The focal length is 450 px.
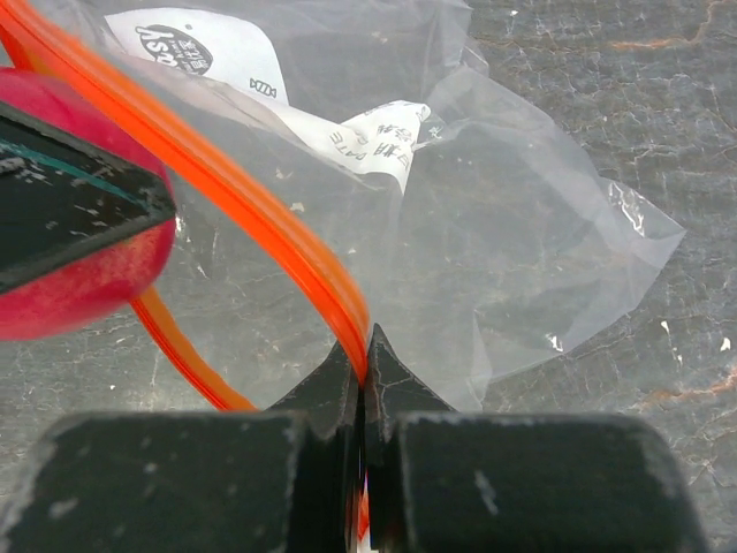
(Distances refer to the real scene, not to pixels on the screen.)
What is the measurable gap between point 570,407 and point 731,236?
7.24 inches

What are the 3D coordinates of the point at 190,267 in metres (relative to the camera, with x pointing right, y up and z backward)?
(-0.111, 0.006, -0.279)

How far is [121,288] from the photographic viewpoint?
5.06 inches

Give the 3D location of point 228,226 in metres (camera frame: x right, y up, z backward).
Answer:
(-0.089, 0.033, -0.287)

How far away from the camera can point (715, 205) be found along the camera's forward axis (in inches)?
13.17

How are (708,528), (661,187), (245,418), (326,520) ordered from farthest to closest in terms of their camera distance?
1. (661,187)
2. (708,528)
3. (326,520)
4. (245,418)

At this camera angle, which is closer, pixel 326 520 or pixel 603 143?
pixel 326 520

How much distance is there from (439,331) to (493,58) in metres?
0.21

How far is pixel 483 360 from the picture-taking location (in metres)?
0.29

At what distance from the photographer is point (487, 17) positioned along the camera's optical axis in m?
0.34

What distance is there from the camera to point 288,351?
27.8cm

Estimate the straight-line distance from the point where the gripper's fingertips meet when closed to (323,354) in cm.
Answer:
13.7

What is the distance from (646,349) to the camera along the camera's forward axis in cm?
30.8

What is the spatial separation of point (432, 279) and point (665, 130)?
221 millimetres

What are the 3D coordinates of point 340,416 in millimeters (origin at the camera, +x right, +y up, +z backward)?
(-5, -23, -76)

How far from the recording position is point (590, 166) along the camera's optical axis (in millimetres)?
327

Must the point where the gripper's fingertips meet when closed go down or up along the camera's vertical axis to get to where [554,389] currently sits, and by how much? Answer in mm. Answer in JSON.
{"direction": "down", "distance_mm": 57}

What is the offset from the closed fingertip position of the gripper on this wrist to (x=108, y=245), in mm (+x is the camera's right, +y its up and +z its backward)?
(-62, 25, 40)

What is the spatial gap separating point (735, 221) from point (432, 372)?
0.856ft

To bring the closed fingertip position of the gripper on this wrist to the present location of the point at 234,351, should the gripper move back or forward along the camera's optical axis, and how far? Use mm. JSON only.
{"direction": "forward", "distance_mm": 124}

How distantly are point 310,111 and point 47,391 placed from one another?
236 millimetres

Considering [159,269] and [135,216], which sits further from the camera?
[159,269]

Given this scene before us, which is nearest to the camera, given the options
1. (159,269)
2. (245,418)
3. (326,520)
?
(245,418)

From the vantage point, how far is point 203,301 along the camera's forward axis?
0.908ft

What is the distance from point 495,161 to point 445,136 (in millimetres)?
40

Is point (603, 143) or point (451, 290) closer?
point (451, 290)

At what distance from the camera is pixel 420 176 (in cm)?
30.8
